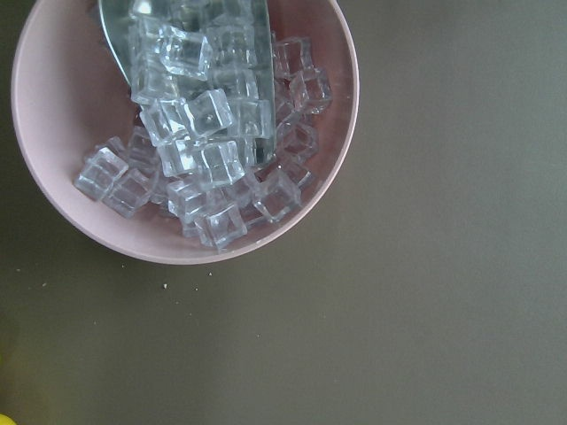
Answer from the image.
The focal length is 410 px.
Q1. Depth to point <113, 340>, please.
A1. Roughly 32.9 cm from the viewpoint.

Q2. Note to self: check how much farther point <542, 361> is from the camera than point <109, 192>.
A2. About 5.2 cm.

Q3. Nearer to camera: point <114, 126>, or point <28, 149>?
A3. Point <28, 149> is closer to the camera.

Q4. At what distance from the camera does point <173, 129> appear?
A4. I'd say 24.4 cm.

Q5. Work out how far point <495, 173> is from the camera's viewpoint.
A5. Close to 32.3 cm.

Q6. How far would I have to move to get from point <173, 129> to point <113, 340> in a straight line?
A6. 18.9 cm or so.

